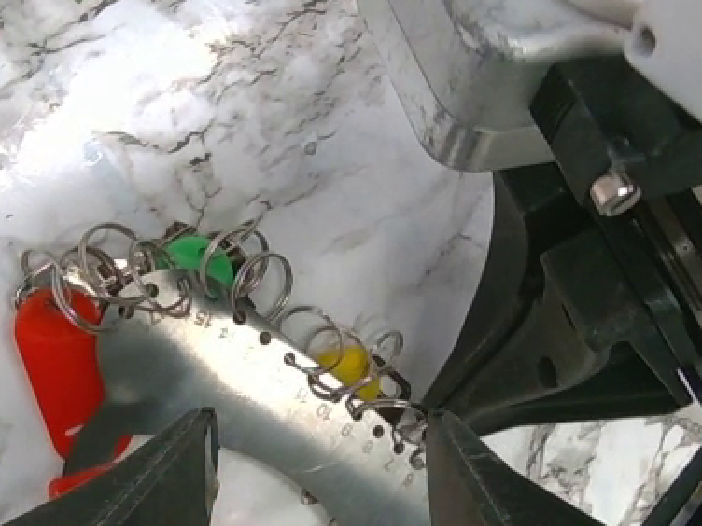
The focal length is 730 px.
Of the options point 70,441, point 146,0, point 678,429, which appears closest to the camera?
point 70,441

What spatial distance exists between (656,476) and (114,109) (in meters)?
0.271

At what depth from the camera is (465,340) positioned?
0.680 ft

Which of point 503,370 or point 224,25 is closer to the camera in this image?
point 503,370

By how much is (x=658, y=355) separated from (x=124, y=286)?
0.133 metres

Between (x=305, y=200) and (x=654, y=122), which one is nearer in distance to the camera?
(x=654, y=122)

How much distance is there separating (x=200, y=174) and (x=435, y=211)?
8.7 cm

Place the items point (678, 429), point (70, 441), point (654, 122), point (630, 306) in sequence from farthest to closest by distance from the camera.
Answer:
point (678, 429) > point (70, 441) > point (630, 306) > point (654, 122)

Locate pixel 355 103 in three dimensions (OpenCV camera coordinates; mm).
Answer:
(2, -52, 245)

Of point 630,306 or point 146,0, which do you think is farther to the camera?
point 146,0

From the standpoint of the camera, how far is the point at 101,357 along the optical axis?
192 mm

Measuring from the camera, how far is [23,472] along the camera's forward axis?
18.2 cm

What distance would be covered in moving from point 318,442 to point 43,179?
0.354ft

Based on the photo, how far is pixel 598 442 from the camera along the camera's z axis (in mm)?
300

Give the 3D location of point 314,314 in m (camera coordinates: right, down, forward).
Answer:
(-0.011, 0.016, 0.231)

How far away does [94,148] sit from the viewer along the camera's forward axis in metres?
0.199

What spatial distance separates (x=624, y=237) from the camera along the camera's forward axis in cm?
13.3

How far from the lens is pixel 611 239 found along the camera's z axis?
13.4 cm

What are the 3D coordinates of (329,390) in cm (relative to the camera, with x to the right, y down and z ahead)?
(-0.7, 4.0, 22.3)

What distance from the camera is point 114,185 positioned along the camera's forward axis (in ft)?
0.659

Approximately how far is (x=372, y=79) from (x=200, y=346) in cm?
10.7

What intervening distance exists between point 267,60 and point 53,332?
104mm

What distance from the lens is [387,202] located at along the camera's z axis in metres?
0.249
